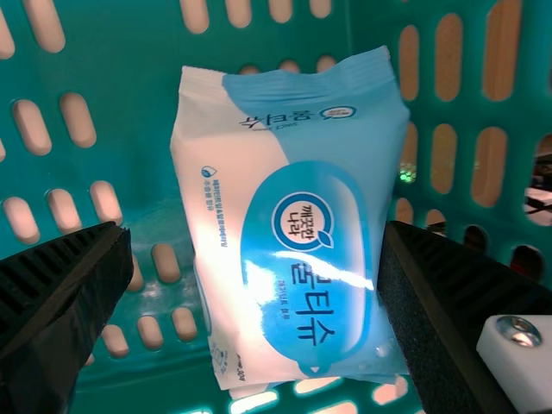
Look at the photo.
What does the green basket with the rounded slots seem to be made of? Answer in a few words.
Rigid plastic

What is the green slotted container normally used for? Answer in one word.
Storage

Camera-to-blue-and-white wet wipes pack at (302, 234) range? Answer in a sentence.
The range from the camera to the blue-and-white wet wipes pack at (302, 234) is 11.0 centimeters.

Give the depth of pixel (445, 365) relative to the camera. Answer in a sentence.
The depth at pixel (445, 365) is 6.7 centimeters.

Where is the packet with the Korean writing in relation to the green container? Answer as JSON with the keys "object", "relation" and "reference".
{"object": "packet", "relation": "in", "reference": "green container"}

